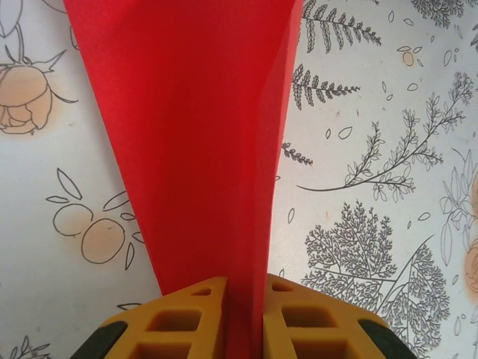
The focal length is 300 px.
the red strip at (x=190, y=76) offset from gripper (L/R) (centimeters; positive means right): -1.6
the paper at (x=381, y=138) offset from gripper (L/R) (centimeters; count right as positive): +6.3
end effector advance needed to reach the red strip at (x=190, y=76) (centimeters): 2.6
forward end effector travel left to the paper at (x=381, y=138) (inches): 2.3
